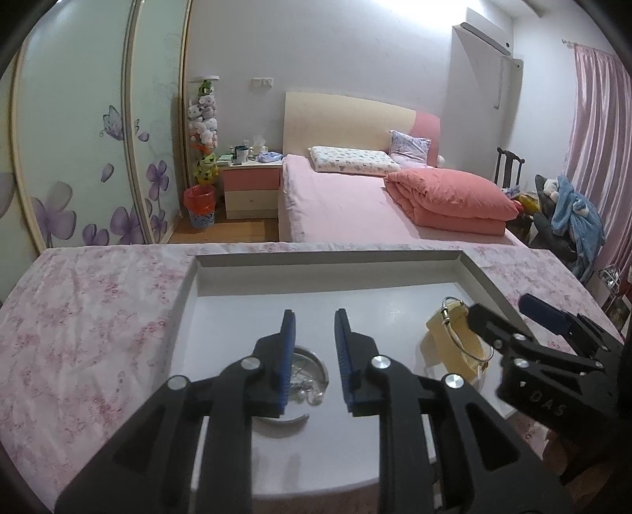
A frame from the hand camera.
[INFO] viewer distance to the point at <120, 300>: 201 mm
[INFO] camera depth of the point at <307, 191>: 1315 mm
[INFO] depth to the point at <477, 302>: 246 mm
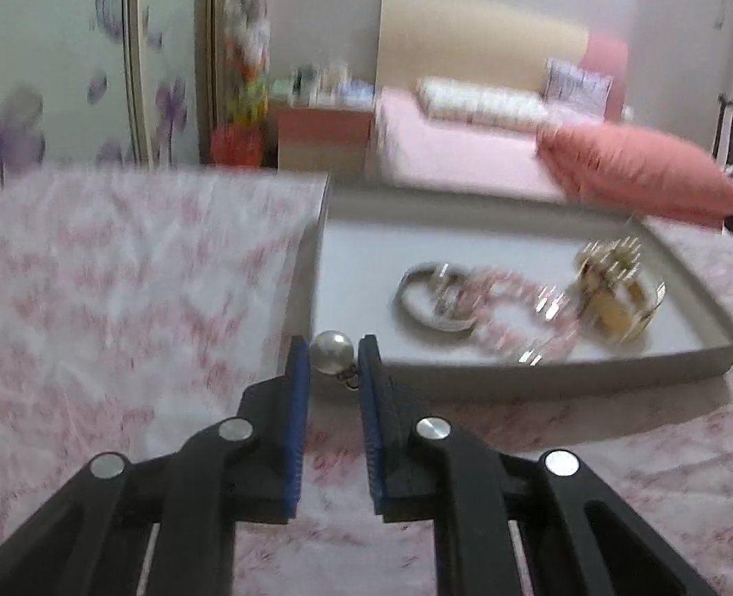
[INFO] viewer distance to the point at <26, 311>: 224 mm
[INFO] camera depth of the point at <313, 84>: 1824 mm
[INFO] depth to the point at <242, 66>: 1749 mm
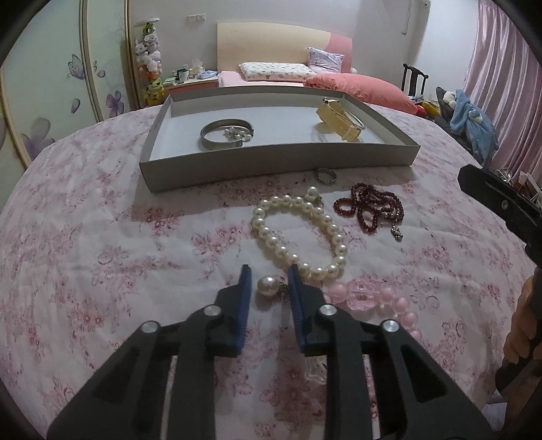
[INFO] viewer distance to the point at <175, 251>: 134 mm
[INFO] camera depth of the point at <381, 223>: 166 mm
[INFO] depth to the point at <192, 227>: 149 mm
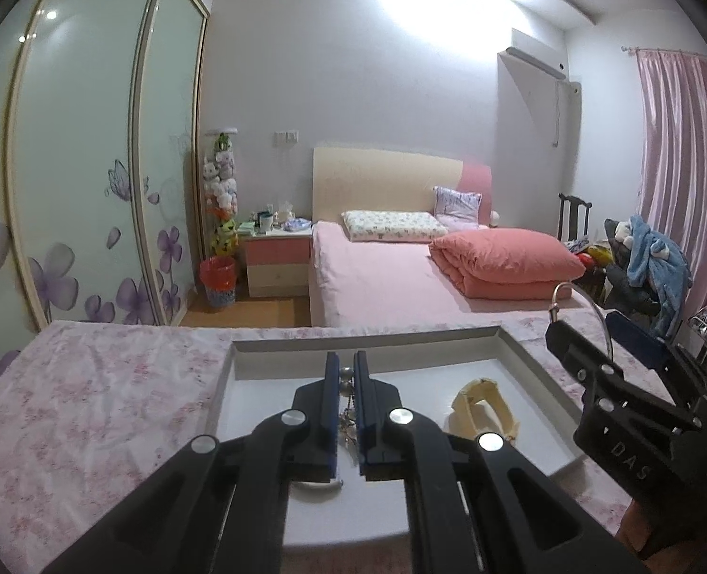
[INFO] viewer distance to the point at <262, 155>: 1881 mm
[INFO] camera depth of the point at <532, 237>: 1232 mm
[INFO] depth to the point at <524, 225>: 2448 mm
